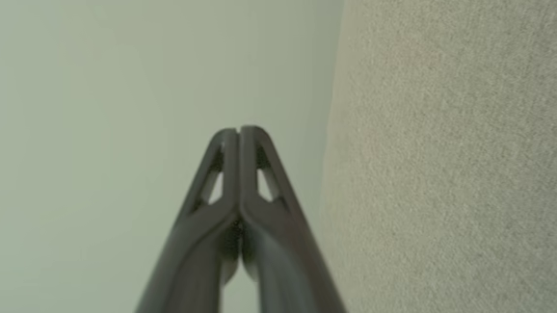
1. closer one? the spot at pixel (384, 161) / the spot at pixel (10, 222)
The spot at pixel (384, 161)
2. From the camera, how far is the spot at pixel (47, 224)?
0.972 meters
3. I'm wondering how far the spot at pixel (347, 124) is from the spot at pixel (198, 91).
0.460 meters
